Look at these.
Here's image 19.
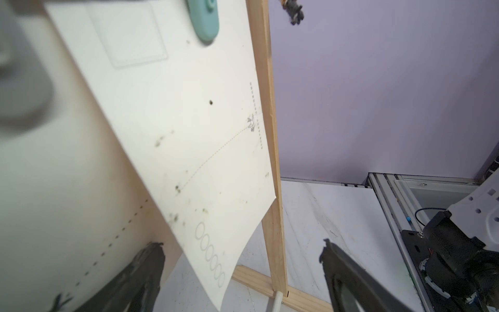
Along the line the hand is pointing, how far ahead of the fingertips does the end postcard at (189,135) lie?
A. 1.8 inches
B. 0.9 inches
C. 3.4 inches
B. 0.9 inches
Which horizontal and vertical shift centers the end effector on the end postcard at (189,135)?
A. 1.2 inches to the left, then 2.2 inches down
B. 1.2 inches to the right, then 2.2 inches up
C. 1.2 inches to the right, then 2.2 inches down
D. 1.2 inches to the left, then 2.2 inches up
D. 1.2 inches to the left, then 2.2 inches up
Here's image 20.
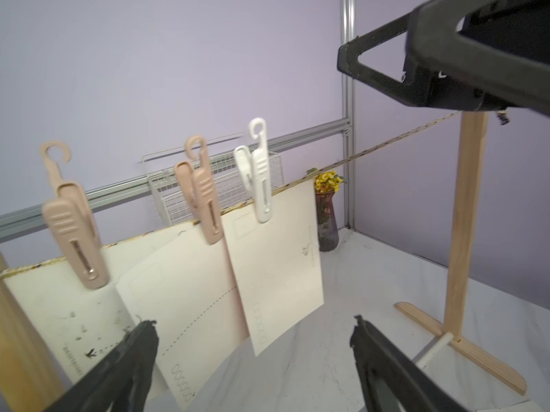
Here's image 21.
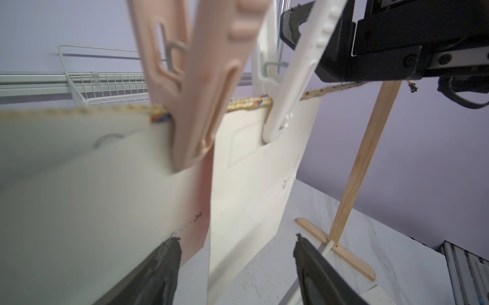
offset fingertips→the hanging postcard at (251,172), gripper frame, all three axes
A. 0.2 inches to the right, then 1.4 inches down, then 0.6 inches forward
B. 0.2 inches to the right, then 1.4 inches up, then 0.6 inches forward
B. 0.2 inches to the right, then 1.4 inches up, then 0.6 inches forward
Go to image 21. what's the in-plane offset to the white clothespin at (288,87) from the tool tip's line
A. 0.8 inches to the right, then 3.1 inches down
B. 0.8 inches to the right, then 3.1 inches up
B. 0.8 inches to the right, then 3.1 inches up
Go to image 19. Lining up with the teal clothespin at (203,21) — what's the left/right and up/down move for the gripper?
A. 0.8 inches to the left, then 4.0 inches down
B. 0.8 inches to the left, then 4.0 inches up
B. 0.8 inches to the left, then 4.0 inches up
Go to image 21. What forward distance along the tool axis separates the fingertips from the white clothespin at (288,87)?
0.4 inches
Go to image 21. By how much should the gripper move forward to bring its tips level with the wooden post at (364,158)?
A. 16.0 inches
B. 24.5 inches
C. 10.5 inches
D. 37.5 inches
C. 10.5 inches
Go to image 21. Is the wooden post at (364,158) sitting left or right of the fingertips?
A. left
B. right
B. right
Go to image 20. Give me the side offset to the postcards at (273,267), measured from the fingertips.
0.5 inches to the right
